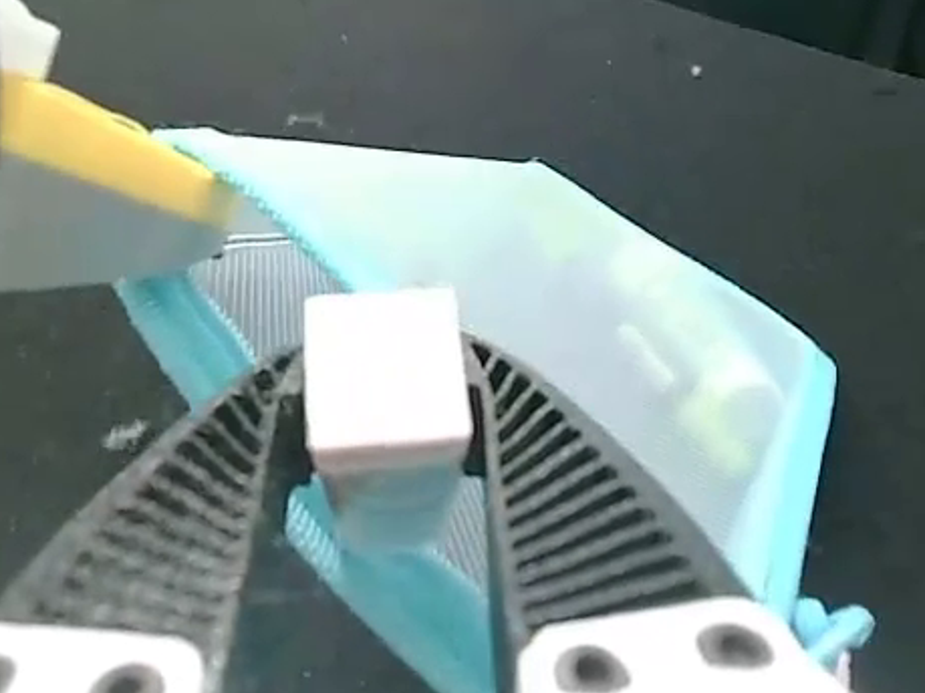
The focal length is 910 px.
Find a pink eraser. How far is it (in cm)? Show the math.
Location: (389, 379)
Edge pixels: (308, 429), (471, 418)
Apparent span = √((471 − 308)² + (429 − 418)²) = 163 px
Physical span ≈ 2.0 cm
Distance from the camera = focal length × physical span / apparent span = 910 × 2.0 / 163 = 11.2 cm
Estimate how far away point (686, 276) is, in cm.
30.3
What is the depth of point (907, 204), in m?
0.34
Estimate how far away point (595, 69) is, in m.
0.43
